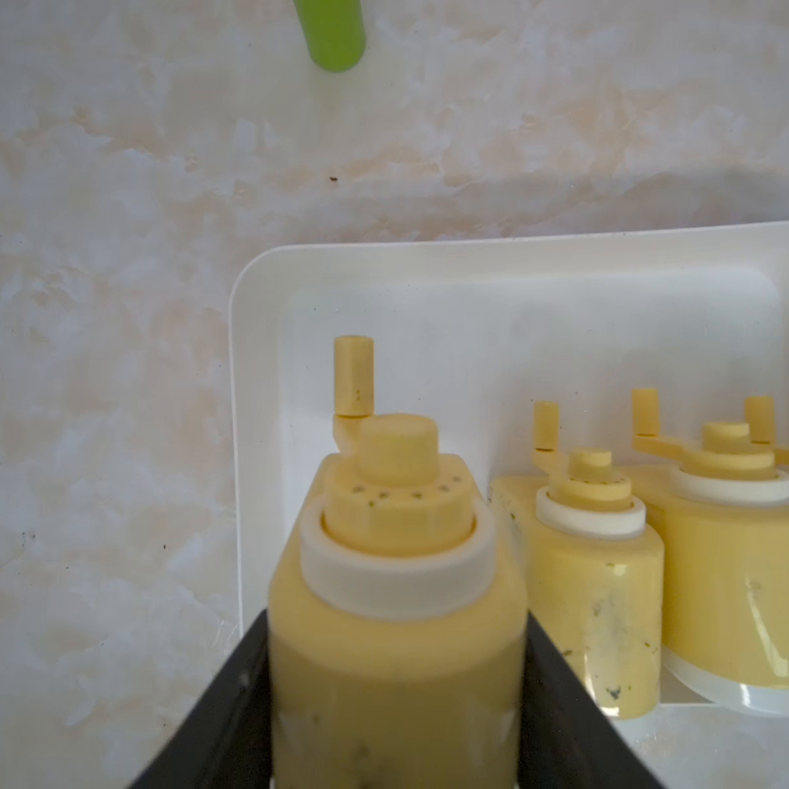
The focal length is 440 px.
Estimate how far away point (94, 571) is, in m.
0.231
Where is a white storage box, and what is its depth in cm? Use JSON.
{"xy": [523, 267], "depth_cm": 21.1}
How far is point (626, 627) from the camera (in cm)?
13.6
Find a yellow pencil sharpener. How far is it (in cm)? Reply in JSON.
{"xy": [392, 616], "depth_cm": 6.8}
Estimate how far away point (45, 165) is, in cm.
23.1
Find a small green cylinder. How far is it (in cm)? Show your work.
Pixel: (334, 35)
Endpoints: (305, 37), (364, 29)
Span in the image = sqrt((364 - 305)^2 + (37 - 29)^2) = 60 px
Real span: about 2.8 cm
Distance = focal length * real span / span in the image = 440 * 2.8 / 60 = 20.5 cm
